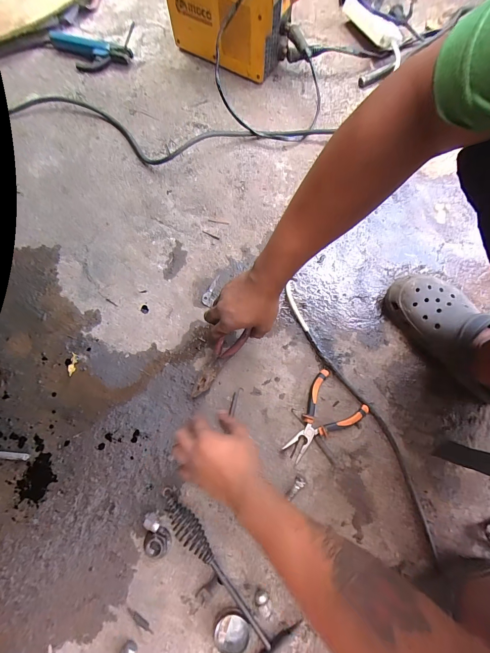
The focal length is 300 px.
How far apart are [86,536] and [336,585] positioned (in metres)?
0.40

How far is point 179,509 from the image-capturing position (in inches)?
17.67

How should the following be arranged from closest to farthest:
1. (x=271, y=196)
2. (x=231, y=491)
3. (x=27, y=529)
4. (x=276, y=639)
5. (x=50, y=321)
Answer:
(x=231, y=491), (x=276, y=639), (x=27, y=529), (x=50, y=321), (x=271, y=196)

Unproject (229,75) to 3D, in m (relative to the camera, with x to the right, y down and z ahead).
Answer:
(-0.035, -0.575, 0.689)

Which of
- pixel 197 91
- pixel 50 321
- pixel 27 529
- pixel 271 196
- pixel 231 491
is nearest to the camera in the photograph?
pixel 231 491

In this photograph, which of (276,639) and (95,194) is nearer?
(276,639)

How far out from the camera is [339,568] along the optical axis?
24.5cm

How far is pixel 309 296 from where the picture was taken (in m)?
0.55

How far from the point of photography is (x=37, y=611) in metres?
0.43

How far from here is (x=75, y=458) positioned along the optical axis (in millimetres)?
489

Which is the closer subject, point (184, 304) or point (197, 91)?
point (184, 304)

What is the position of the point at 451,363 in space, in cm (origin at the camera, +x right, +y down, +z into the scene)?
(33.9, 6.1, 49.5)

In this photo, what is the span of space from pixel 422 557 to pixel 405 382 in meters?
0.25

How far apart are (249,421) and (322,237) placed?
31.2cm

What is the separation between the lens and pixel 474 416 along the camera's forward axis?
0.50 m

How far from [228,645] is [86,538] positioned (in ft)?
0.82

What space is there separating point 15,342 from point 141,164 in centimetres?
42.8

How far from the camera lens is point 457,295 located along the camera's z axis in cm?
51.5

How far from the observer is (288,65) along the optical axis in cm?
67.8

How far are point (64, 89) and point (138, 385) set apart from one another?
2.339 feet

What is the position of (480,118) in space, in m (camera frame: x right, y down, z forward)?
(0.153, -0.135, 0.195)

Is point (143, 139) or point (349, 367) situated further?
point (143, 139)

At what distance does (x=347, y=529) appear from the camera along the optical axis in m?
0.46
